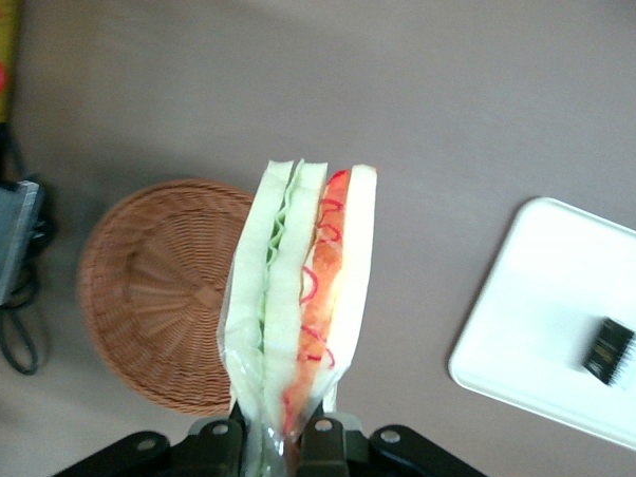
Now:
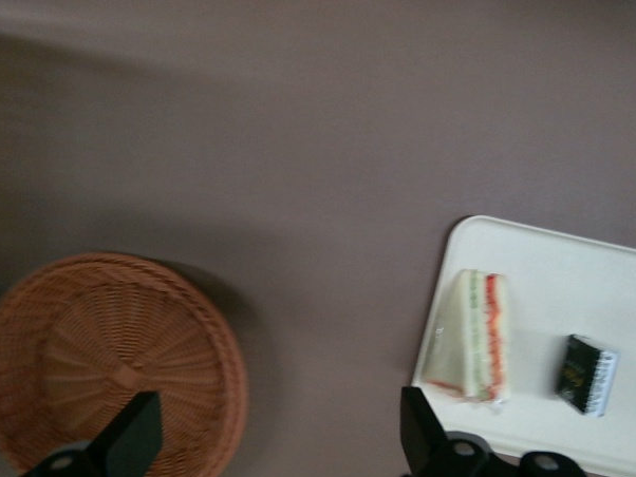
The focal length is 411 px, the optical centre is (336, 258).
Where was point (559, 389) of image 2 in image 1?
[587, 362]
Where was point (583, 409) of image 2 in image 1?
[608, 381]
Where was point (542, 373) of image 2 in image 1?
[574, 346]
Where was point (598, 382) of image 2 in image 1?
[627, 359]
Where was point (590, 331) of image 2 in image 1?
[624, 316]
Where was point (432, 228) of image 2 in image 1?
[503, 203]
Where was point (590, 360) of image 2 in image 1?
[622, 339]
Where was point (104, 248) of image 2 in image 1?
[199, 176]
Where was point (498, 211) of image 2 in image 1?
[565, 196]
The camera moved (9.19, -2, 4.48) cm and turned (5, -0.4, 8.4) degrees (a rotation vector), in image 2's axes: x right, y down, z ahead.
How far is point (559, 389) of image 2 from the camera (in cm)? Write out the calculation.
Match in image 1: (587, 362)
Lens distortion: small
Corrected for the turn = (587, 362) rotated by (-5, 0.4, -8.4) degrees = (612, 362)
Parallax in x = 612 - 559 = 53 px
Pixels from centre = 612 - 336 = 276 px
Depth = (focal length · move right - pixels from centre · move ahead) / parallax = (411 · 9.19 - 276 · 4.48) / 53 = (3777.09 - 1236.48) / 53 = 2540.61 / 53 = 47.9 cm
